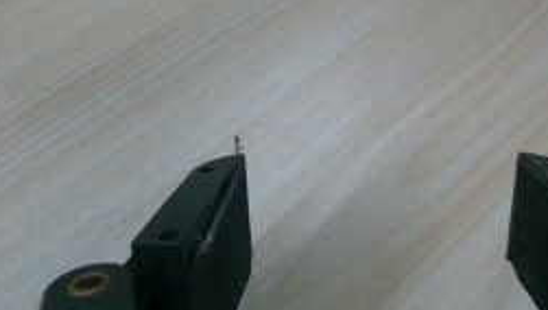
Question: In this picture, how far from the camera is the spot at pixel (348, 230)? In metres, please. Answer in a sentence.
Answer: The spot at pixel (348, 230) has a depth from the camera of 0.128 metres.

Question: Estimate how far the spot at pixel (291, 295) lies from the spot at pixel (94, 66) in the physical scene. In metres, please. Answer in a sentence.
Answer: The distance of the spot at pixel (94, 66) from the spot at pixel (291, 295) is about 0.087 metres.

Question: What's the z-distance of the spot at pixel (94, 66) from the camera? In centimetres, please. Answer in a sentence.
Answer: Measured from the camera, the spot at pixel (94, 66) is 14.6 centimetres away.

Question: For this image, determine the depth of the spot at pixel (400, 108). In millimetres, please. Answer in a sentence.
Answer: Measured from the camera, the spot at pixel (400, 108) is 143 millimetres away.

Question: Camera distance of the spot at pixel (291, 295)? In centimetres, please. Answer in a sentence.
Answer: Measured from the camera, the spot at pixel (291, 295) is 12.2 centimetres away.

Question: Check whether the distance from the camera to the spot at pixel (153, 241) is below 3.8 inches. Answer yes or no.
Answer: Yes.

